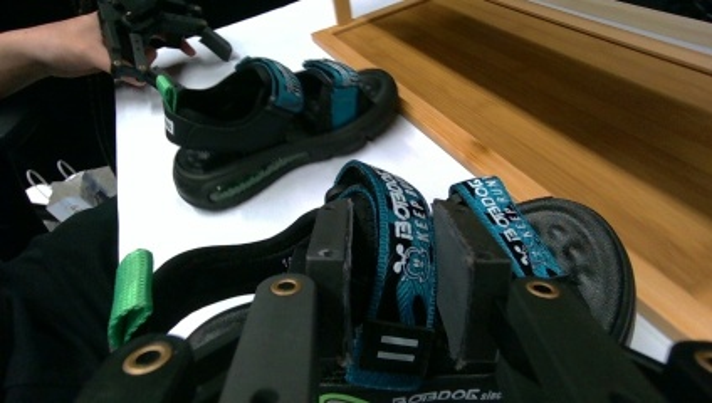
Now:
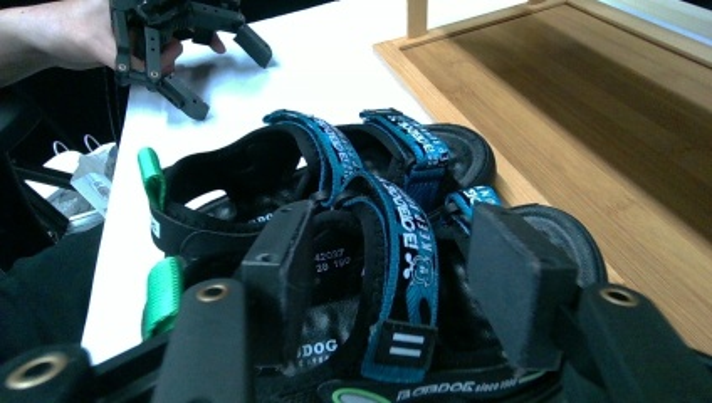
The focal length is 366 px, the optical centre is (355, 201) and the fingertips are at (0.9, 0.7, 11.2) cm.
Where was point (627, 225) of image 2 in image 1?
[485, 114]
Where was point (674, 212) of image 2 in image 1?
[514, 103]
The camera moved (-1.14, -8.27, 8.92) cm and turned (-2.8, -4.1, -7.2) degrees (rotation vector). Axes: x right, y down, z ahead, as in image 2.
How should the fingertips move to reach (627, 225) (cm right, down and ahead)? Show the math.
Same point in image 1: (485, 114)
Lens distortion: small
Without the rotation = (485, 114) rotated by (2.8, 4.1, 7.2) degrees = (529, 111)
Parallax in y = 111 - 225 = -114 px
Pixels from centre = 111 - 201 = -90 px
Depth = (focal length × move down - pixels from centre × move ahead) / parallax = (366 × (-8.27) - (-90) × 8.92) / (-114) = (-3026.82 - (-802.8)) / (-114) = -2224.02 / (-114) = 19.5 cm
Right of the camera = (x - centre x) × depth / focal length = (627 - 355) × 19.5 / 366 = 14.5 cm
Down from the camera = (y - centre y) × depth / focal length = (225 - 201) × 19.5 / 366 = 1.3 cm
Offset = (right, down, depth) - fingertips = (14.5, 1.3, 19.5) - (0.9, 0.7, 11.2) = (13.6, 0.6, 8.3) cm
Would the fingertips close on that exact spot? no
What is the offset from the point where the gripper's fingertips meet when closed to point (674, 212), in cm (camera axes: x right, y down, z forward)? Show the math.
Same point in image 1: (514, 103)
Lens distortion: small
Without the rotation = (514, 103) rotated by (2.8, 4.1, 7.2) degrees = (561, 103)
Parallax in x = 561 - 674 = -113 px
Pixels from centre = 561 - 355 = 206 px
Depth = (focal length × move right - pixels from centre × move ahead) / parallax = (366 × (-1.14) - 206 × 8.92) / (-113) = (-417.24 - 1837.52) / (-113) = -2254.76 / (-113) = 20.0 cm
Right of the camera ≈ 17.6 cm
Down from the camera ≈ 0.6 cm
Offset = (right, down, depth) - fingertips = (17.6, 0.6, 20.0) - (0.9, 0.7, 11.2) = (16.7, -0.1, 8.8) cm
Would the fingertips close on that exact spot? no
